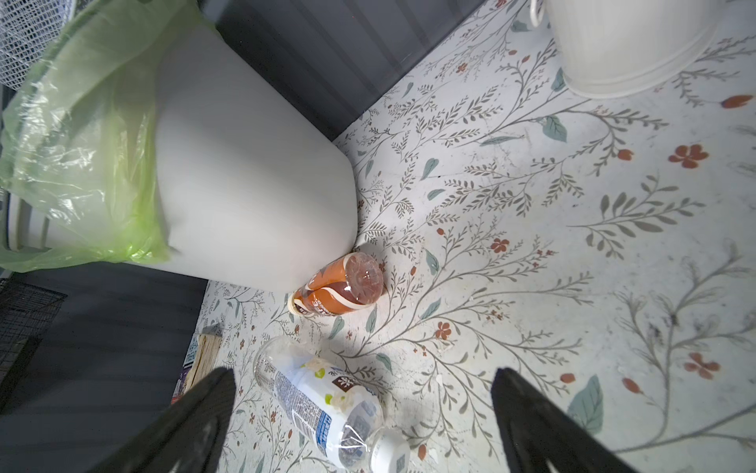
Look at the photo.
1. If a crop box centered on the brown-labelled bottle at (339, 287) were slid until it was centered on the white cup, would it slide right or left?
right
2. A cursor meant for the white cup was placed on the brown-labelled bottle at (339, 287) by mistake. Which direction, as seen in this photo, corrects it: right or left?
right
